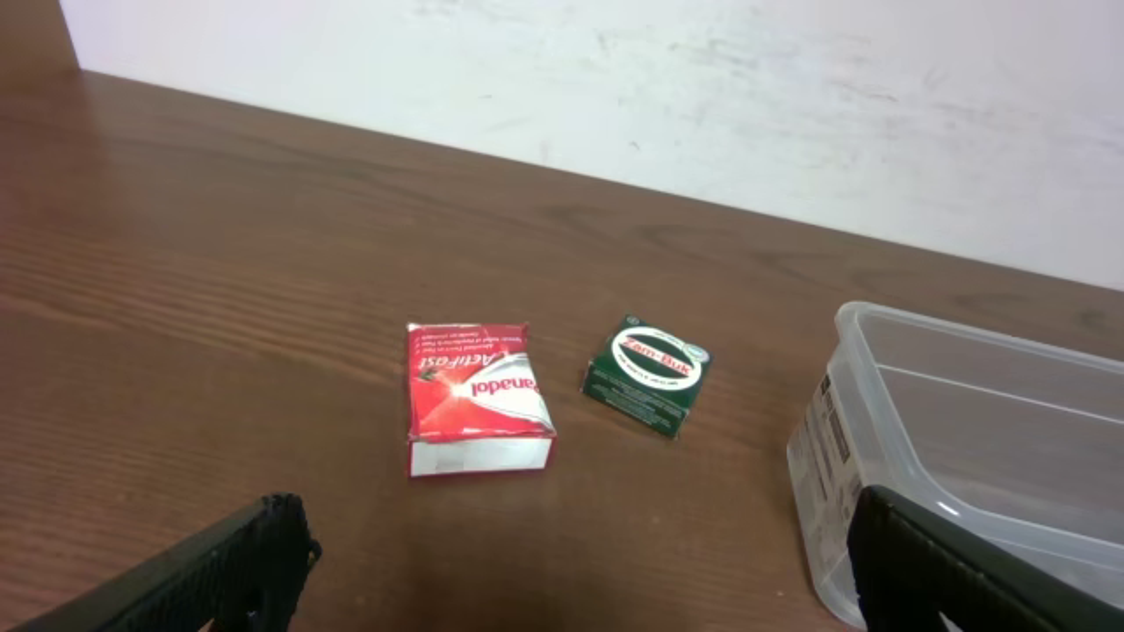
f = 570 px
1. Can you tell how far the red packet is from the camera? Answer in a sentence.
The camera sees the red packet at a depth of 0.268 m.
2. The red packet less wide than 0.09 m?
Yes
